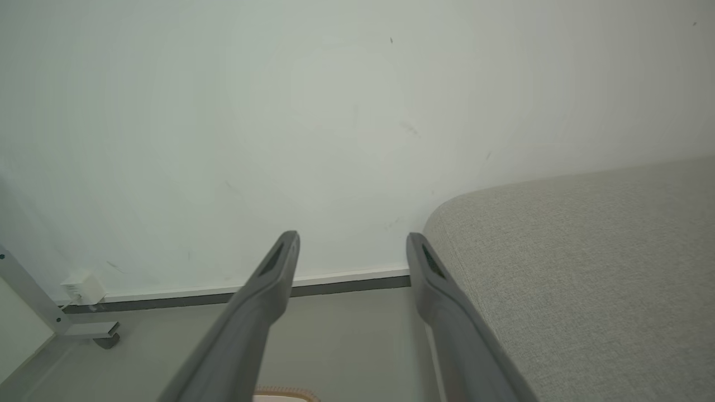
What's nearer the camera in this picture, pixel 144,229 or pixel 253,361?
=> pixel 253,361
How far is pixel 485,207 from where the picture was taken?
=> 40.8 centimetres
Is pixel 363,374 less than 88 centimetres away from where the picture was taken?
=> yes
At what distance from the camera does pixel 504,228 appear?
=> 35.3 centimetres
